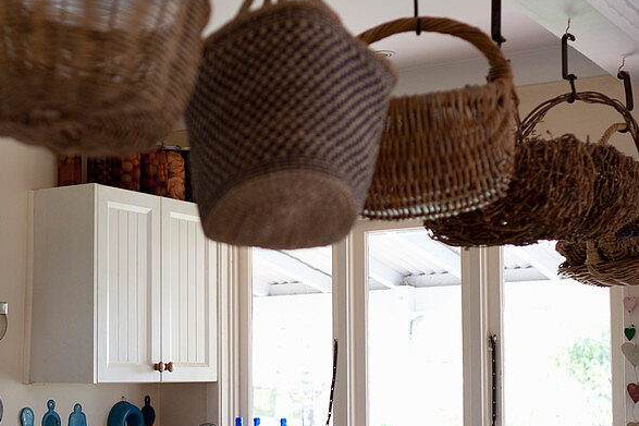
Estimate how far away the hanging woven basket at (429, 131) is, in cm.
153.9
